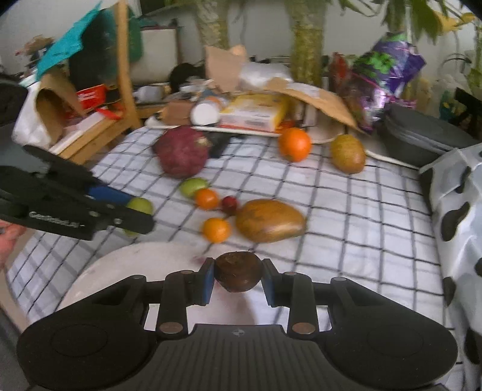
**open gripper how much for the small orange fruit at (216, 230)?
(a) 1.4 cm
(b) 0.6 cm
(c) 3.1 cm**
(c)

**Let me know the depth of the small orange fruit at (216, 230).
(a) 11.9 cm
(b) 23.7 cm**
(b)

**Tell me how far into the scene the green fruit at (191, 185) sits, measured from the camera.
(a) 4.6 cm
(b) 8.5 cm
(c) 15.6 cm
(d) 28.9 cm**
(d)

